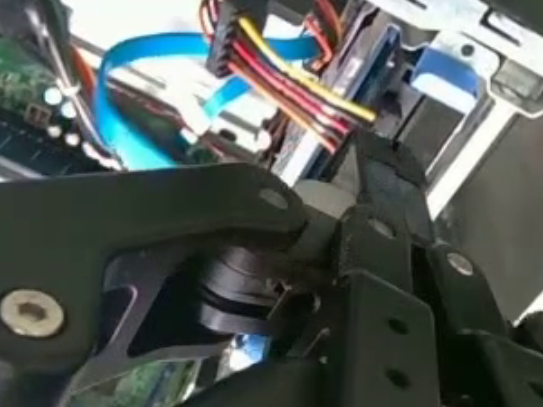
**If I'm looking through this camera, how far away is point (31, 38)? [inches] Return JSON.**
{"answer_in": 10.9}

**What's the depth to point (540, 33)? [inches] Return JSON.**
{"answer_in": 6.0}

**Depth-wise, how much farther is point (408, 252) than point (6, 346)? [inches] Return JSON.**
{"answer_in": 2.2}

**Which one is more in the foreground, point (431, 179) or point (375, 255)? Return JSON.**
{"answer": "point (375, 255)"}

